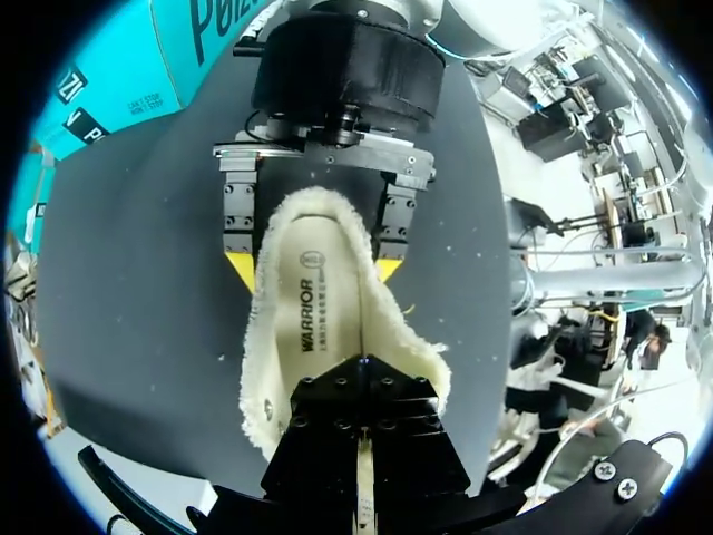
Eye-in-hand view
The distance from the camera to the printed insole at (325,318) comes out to 15.5 centimeters.
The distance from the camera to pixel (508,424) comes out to 121.8 centimeters.
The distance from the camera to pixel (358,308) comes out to 16.0 centimeters.
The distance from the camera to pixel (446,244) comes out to 23.2 centimeters.
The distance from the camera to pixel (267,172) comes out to 17.4 centimeters.
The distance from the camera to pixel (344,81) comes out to 6.6 centimeters.
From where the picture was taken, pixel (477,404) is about 24.2 centimeters away.
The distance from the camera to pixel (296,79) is 6.5 centimeters.
